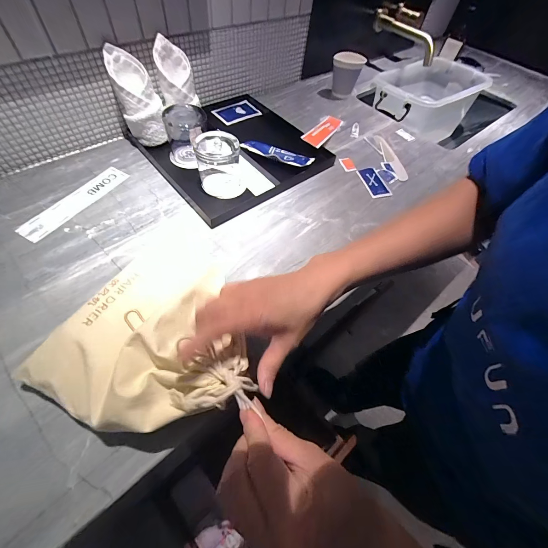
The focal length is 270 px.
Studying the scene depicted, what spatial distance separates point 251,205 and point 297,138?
21.7 cm

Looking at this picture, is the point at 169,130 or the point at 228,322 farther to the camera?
the point at 169,130

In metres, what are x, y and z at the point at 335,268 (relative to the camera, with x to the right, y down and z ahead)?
(0.063, -0.006, 0.275)

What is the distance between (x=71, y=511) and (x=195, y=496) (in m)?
0.591

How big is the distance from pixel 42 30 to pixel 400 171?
27.40 inches

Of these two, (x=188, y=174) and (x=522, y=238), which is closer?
(x=522, y=238)

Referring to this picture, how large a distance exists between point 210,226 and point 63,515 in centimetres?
38.6

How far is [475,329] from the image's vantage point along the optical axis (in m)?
0.218

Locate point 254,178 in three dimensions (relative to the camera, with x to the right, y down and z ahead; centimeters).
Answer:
(-3.8, -18.9, 53.3)

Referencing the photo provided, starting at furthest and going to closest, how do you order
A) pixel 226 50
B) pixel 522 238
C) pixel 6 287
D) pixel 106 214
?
1. pixel 226 50
2. pixel 106 214
3. pixel 6 287
4. pixel 522 238

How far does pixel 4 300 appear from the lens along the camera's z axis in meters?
0.377

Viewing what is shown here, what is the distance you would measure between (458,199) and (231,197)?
0.363 m

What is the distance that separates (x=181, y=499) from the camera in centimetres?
71.8

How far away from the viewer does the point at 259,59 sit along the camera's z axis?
2.404 ft

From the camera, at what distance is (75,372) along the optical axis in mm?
280

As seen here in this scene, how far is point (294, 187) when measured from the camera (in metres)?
0.536

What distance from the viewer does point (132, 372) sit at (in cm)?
26.5

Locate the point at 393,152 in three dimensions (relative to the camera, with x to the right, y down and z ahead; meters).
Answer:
(0.284, -0.289, 0.643)

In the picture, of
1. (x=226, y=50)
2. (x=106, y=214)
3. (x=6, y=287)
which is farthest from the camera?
(x=226, y=50)

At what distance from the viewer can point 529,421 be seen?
0.164 metres

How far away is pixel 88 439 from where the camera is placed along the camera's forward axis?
29.5 centimetres

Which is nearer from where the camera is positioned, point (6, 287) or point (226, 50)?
point (6, 287)

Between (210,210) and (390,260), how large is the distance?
314 mm
